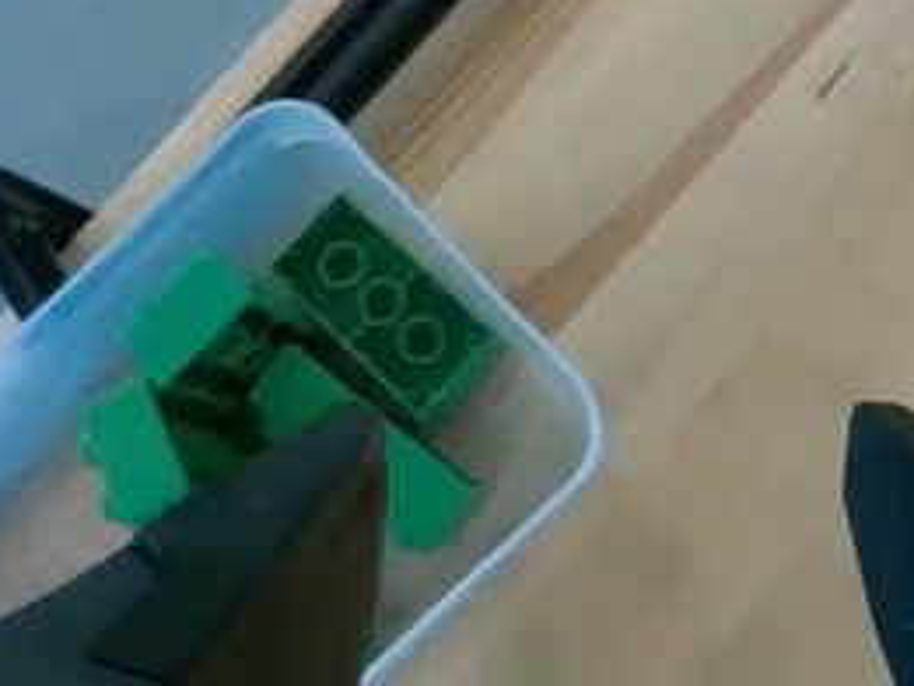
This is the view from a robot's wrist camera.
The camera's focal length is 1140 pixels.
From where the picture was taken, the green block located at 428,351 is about 31.6 centimetres away.
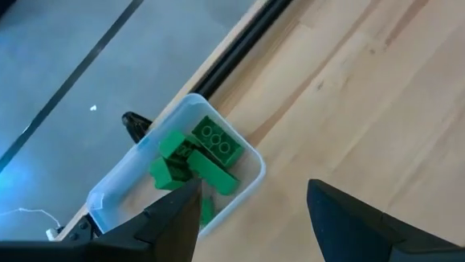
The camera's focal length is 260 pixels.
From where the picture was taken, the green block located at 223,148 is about 31.9 centimetres away.
